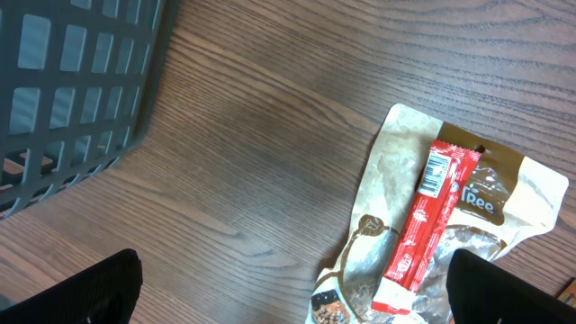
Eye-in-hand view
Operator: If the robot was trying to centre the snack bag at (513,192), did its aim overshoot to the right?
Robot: no
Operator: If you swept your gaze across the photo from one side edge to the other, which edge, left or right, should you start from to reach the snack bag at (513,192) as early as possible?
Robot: right
